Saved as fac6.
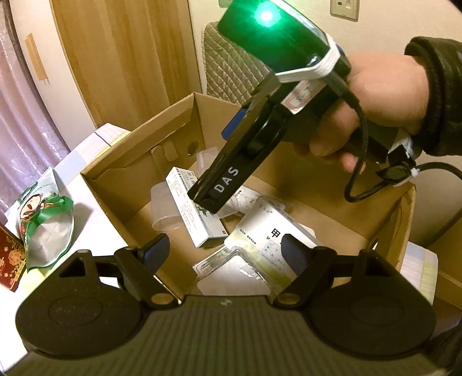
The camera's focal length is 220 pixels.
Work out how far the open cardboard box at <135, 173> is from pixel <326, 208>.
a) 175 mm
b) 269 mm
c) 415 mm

b)

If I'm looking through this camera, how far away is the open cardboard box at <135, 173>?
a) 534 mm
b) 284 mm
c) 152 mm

b)

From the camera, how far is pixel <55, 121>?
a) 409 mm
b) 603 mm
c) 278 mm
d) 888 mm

d)

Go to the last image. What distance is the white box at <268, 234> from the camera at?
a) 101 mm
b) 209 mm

b)

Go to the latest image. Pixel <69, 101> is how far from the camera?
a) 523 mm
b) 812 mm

a)

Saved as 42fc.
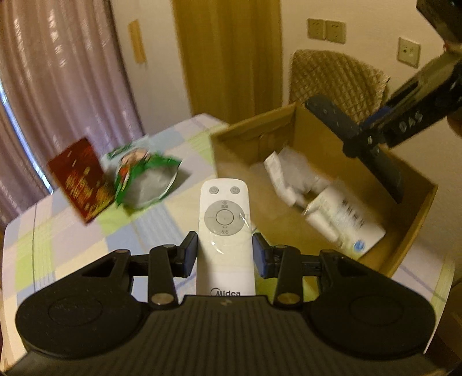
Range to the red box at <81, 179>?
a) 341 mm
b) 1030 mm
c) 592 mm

a)

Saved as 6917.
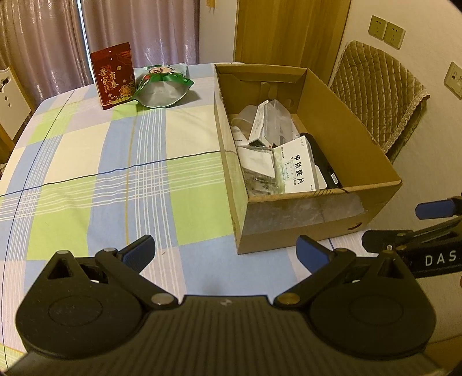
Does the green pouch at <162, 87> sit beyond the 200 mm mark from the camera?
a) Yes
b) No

a)

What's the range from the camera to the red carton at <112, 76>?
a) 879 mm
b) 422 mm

b)

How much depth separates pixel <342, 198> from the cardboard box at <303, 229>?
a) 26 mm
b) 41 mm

b)

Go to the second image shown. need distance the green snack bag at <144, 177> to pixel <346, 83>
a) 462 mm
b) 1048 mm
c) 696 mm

c)

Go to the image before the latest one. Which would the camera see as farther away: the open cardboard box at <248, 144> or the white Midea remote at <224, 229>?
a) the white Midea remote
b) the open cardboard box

b)

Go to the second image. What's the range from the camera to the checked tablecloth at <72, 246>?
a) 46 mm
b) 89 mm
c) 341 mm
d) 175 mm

c)

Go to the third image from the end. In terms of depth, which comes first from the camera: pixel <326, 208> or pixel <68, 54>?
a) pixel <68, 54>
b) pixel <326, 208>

b)

